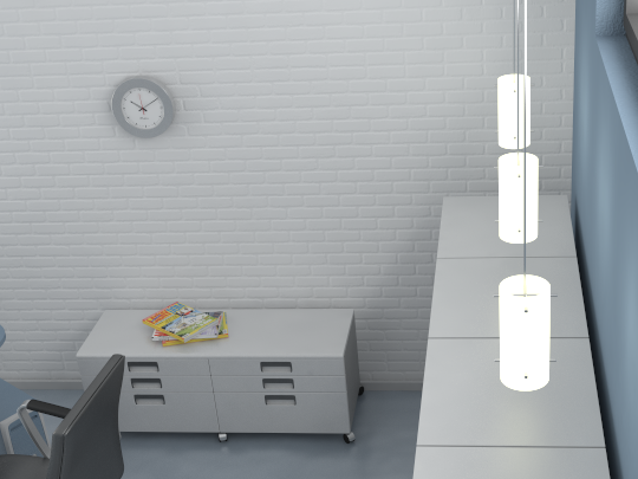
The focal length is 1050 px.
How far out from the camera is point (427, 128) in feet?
15.1

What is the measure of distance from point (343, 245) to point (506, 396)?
6.32ft

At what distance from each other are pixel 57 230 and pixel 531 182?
8.98ft

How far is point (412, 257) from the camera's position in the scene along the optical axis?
4.88m

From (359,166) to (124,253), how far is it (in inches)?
49.1

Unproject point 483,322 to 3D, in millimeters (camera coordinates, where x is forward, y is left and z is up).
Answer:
(3482, -553, -277)

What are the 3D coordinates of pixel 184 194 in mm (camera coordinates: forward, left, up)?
(4914, 619, 208)

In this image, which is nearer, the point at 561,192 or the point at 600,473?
the point at 600,473

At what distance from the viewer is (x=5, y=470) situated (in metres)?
4.16

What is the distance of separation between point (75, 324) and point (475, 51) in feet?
7.96

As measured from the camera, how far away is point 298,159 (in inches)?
187

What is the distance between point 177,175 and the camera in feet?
16.0

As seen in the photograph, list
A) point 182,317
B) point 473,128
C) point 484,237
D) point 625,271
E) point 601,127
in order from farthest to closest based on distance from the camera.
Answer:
point 182,317, point 473,128, point 484,237, point 601,127, point 625,271

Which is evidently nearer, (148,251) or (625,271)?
(625,271)

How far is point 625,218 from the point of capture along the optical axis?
8.56ft

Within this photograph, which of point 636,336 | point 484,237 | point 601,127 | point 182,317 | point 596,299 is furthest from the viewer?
point 182,317

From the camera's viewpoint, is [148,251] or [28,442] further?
[148,251]

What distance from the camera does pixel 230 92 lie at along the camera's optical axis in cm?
466

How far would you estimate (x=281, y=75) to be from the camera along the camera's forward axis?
4587 mm

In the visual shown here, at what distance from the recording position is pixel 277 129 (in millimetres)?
4701

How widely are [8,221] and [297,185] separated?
1.43 m

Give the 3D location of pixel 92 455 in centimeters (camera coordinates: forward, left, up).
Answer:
(385, 82, -79)

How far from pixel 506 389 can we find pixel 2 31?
2847mm
